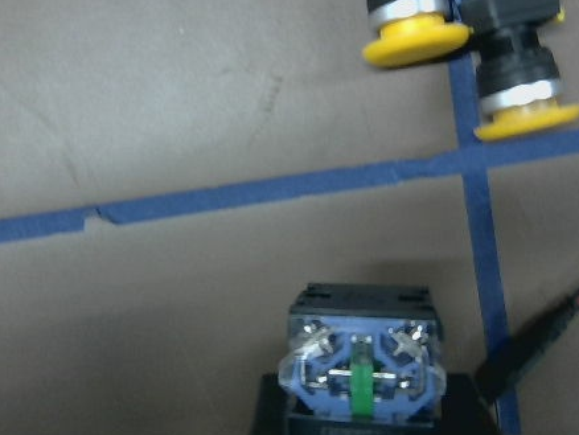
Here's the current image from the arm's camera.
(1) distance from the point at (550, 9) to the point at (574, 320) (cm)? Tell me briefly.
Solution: roughly 12.7 cm
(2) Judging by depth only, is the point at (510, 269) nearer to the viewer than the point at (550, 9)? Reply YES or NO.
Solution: NO
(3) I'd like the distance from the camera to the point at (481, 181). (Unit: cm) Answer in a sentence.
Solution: It's about 24.7 cm away.
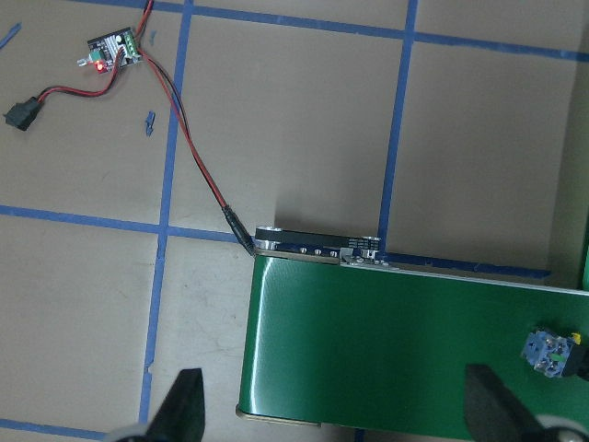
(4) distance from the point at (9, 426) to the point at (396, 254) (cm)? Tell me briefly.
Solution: roughly 47.7 cm
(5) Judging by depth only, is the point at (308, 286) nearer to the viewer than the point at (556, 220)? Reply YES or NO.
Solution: YES
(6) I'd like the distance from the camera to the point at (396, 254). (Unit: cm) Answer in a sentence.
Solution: It's about 46.8 cm away.
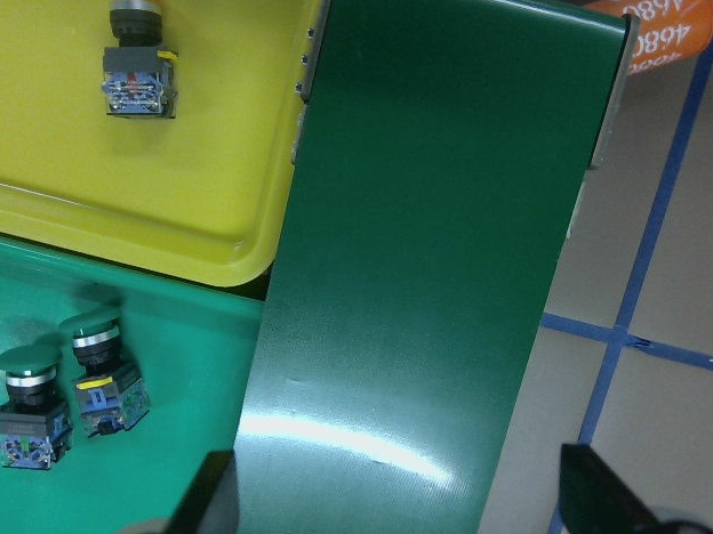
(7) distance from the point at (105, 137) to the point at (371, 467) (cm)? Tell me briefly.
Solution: roughly 26.8 cm
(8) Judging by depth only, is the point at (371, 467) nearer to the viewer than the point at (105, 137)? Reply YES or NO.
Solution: YES
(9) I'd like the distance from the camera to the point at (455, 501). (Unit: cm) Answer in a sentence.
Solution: It's about 30.3 cm away.
